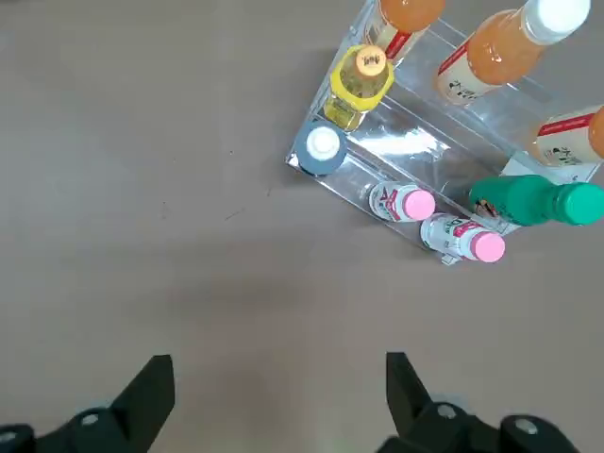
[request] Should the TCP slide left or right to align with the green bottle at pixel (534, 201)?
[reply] Right
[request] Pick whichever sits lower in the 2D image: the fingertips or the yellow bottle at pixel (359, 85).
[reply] The fingertips
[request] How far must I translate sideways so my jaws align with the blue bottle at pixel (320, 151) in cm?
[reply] Right by 2.8 cm
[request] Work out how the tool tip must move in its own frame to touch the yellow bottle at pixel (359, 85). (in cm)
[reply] Right by 6.4 cm, up by 17.3 cm, forward by 23.4 cm
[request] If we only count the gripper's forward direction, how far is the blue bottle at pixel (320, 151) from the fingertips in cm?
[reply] Approx. 29.6 cm
